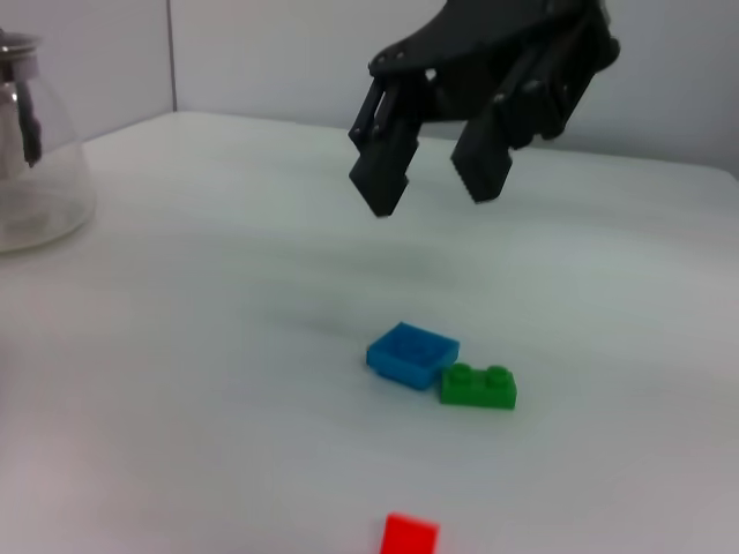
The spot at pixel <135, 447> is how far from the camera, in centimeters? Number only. 26.5
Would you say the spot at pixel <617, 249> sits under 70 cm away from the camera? Yes.
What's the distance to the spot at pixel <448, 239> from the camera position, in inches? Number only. 18.8
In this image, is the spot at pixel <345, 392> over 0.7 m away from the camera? No.
